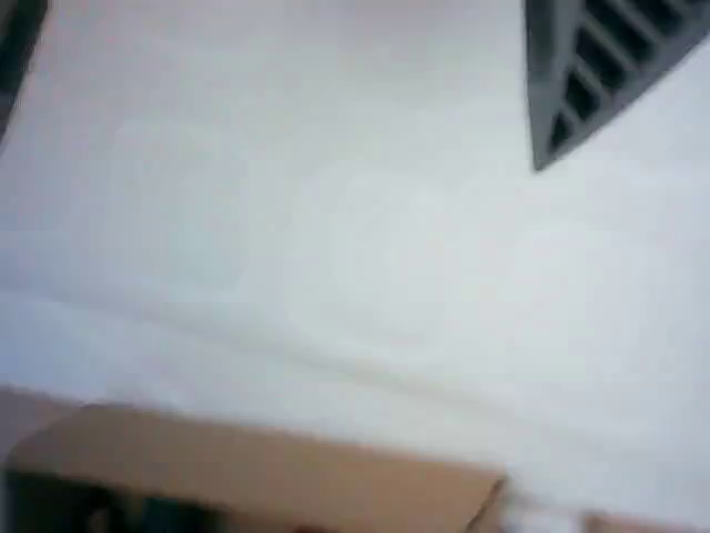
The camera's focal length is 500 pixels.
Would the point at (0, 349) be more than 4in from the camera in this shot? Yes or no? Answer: yes
